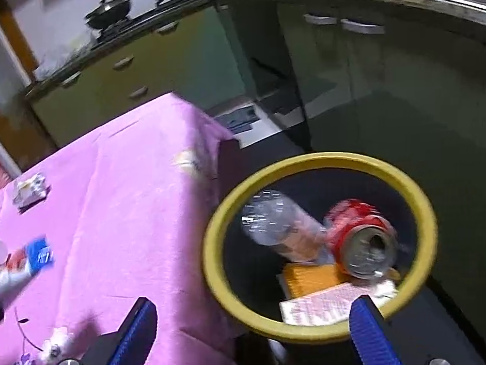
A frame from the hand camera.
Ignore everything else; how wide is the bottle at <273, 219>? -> Close to 55 mm.
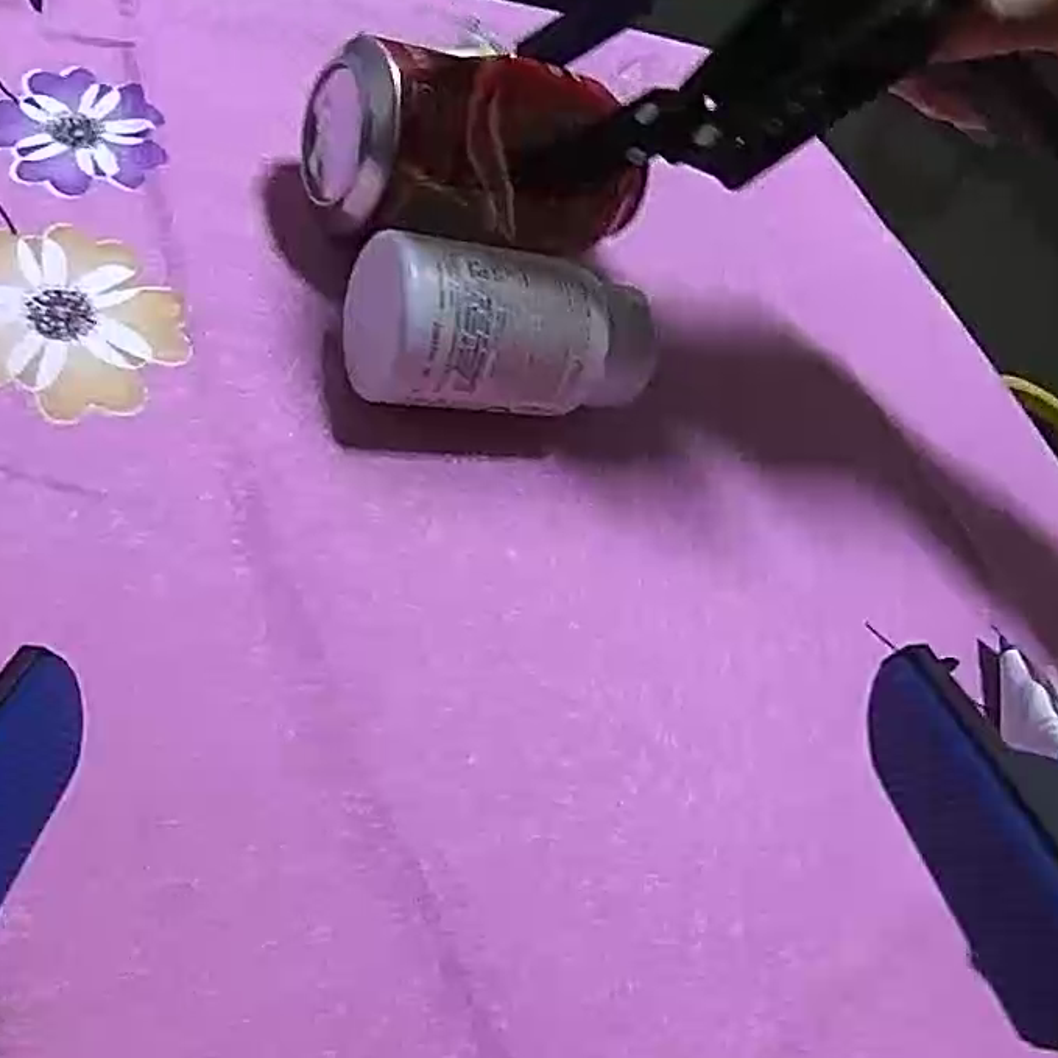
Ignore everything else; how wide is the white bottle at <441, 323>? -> Close to 43 mm.
